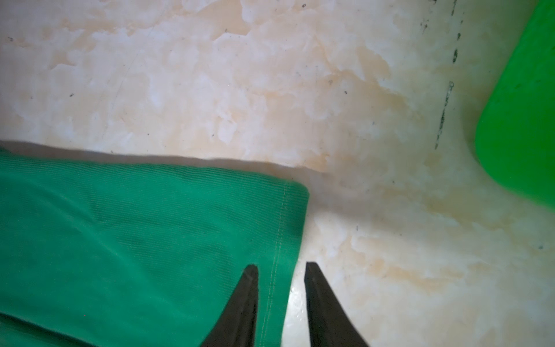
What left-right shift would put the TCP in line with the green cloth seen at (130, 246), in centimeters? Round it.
To line the gripper up with the green cloth seen at (130, 246), it needs to move 12 centimeters to the left.

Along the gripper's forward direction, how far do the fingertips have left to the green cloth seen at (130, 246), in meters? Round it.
The forward offset of the green cloth seen at (130, 246) from the gripper's fingertips along the gripper's axis is 0.05 meters.

